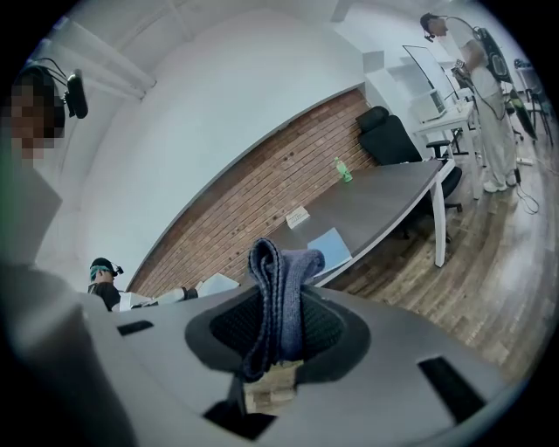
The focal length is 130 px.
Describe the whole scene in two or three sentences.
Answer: A tilted fisheye view shows an indoor room with white walls, a brick-patterned section and a wood-look floor. A dark-topped table with a few items on it stands near a black office chair, and several people wearing head-mounted gear are around the room. In the foreground, a blue-grey folded fabric item is at the gripper.
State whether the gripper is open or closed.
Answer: The gripper looks closed on a piece of folded fabric.
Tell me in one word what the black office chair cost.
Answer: Unknown
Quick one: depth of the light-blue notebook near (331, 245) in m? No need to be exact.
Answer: 0.49 meters.
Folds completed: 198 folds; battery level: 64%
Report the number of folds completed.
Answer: 198 folds have been completed.
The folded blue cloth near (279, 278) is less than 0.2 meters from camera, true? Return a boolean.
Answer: True
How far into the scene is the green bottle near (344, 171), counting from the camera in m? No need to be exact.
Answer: 0.91 meters.
